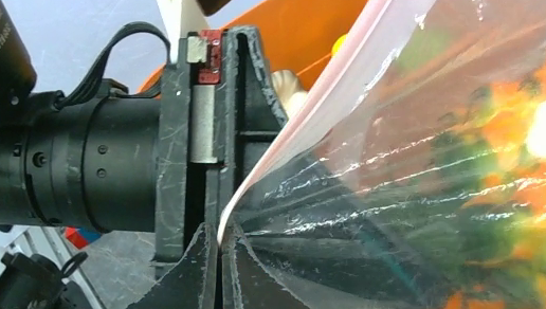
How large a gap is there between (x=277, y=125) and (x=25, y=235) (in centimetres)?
68.5

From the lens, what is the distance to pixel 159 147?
15.5 cm

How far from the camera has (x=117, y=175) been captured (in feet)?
0.542

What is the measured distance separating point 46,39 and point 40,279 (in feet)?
1.305

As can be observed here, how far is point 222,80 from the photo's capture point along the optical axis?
0.160m

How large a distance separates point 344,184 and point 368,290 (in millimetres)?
39

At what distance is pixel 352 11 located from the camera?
23.65 inches

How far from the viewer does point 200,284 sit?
9.2 centimetres

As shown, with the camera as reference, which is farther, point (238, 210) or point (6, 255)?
point (6, 255)

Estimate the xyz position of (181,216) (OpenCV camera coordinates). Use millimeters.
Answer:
(-31, 21, 152)

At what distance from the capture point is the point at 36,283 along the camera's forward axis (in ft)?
1.414

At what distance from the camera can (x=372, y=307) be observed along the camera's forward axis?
165 millimetres

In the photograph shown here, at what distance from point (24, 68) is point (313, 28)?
1.531 ft

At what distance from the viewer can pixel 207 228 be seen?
0.469ft

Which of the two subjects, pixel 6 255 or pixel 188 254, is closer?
pixel 188 254

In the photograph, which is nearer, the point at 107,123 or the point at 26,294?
the point at 107,123

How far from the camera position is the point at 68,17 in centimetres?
68.1

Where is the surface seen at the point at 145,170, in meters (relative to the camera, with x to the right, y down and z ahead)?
(-0.047, 0.006, 0.164)

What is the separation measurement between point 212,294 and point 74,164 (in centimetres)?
10.3

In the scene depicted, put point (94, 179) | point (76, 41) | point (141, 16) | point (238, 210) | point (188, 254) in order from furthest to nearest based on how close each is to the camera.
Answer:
point (141, 16), point (76, 41), point (94, 179), point (238, 210), point (188, 254)

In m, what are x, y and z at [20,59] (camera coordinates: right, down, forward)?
(-0.093, -0.035, 0.162)

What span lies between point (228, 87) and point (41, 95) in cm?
8.3

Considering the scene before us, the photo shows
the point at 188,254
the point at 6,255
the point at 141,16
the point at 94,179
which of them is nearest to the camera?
the point at 188,254
